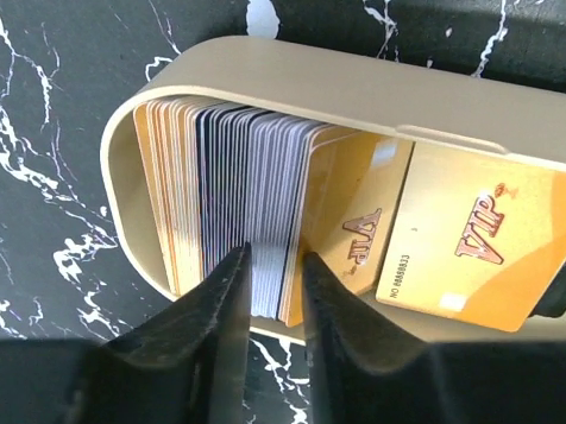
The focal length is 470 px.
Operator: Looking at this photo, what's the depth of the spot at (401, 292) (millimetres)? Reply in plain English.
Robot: Roughly 179 mm.
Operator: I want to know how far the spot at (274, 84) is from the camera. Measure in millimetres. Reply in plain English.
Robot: 115 mm from the camera.
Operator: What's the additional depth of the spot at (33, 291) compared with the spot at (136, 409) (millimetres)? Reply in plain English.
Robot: I'd say 266 mm.
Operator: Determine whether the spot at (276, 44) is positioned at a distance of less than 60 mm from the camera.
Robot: no
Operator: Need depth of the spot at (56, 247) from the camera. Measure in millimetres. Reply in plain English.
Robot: The spot at (56, 247) sits about 261 mm away.
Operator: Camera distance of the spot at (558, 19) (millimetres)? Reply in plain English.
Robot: It's roughly 121 mm from the lens.
